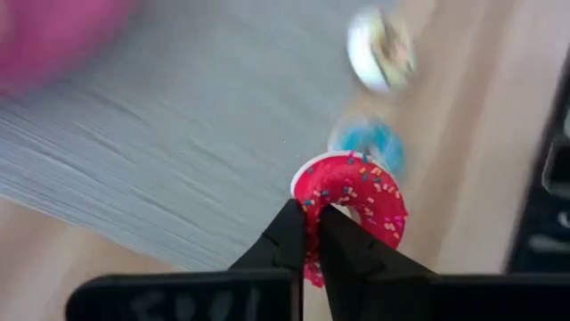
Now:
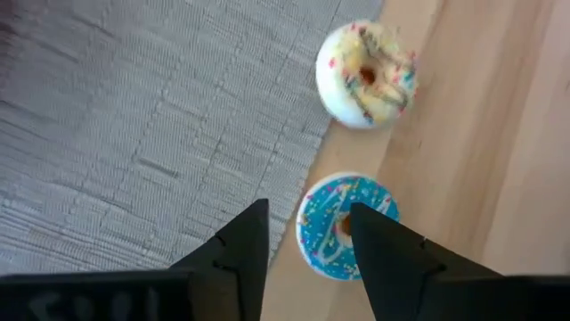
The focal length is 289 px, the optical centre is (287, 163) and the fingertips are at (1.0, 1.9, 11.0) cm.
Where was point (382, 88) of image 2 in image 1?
[396, 59]
